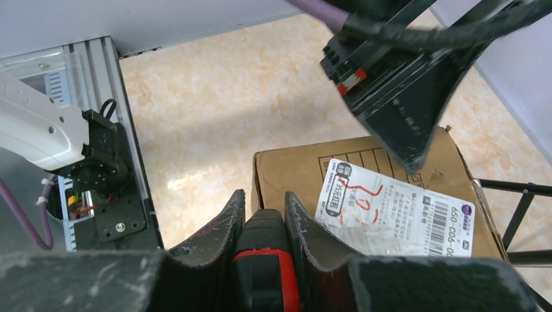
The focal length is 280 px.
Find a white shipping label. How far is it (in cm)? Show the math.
Location: (392, 218)
Edge pixels: (320, 196), (471, 246)
Span in pixels = √((471 − 320)² + (246 − 196)²) = 159 px
Real span ≈ 13.2 cm
Distance from the camera = focal length × real span / span in pixels = 280 × 13.2 / 159 = 23.2 cm
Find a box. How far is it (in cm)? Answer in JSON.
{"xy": [290, 168], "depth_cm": 22.8}
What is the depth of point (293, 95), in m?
0.549
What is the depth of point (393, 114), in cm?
18.0
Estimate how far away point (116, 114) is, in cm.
50.7
